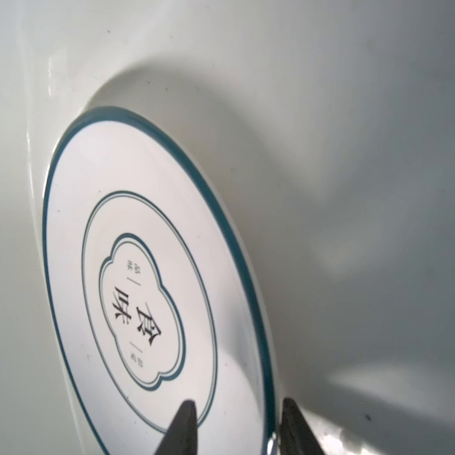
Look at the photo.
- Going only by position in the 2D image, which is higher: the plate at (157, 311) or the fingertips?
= The plate at (157, 311)
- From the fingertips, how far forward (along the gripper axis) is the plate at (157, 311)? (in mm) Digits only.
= 44
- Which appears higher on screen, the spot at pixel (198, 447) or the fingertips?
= The fingertips
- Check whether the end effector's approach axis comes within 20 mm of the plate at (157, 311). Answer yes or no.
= No
